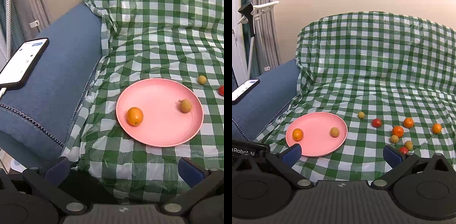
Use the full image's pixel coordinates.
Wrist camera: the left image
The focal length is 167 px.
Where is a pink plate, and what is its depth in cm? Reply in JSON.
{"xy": [160, 129], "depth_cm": 36.1}
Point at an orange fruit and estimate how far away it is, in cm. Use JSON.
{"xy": [135, 116], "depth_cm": 35.6}
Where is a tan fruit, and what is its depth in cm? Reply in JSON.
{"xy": [185, 105], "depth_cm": 37.6}
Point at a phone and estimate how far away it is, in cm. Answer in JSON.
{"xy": [21, 63], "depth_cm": 27.5}
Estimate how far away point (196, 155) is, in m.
0.320
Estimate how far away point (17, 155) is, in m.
0.286
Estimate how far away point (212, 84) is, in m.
0.449
